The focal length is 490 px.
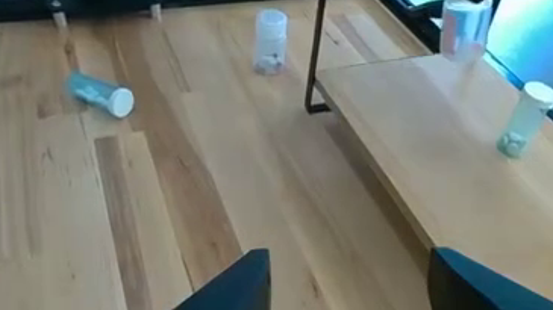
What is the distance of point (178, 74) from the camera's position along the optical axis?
0.536 metres

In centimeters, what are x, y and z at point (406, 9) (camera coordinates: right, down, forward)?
(17.8, -19.7, 66.7)

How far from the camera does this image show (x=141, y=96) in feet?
1.654

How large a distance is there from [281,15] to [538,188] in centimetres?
30.7

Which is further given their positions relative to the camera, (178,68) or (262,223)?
(178,68)

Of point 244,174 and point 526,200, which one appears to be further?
point 244,174

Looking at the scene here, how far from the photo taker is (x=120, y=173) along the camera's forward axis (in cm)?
42.5

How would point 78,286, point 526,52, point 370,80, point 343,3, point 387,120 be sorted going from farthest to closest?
point 526,52, point 343,3, point 370,80, point 387,120, point 78,286

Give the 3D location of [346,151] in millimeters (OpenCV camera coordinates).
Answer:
(67, -2, 469)

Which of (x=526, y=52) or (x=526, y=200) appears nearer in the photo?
(x=526, y=200)

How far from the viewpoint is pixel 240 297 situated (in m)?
0.079

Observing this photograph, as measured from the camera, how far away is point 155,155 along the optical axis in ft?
1.456

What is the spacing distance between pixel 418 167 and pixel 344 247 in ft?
0.292

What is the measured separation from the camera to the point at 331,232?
395mm

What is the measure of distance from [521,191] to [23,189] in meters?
0.399

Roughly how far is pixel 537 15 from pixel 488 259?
9.751ft

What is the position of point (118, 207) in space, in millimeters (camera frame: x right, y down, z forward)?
(-124, 43, 397)

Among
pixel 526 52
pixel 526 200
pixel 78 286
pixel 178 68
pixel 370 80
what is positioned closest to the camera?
pixel 78 286

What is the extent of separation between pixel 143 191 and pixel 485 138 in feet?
0.983

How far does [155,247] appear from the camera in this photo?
37.1cm

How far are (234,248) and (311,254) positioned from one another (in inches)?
2.35

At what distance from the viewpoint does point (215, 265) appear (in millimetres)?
364

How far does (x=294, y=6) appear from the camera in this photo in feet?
2.212
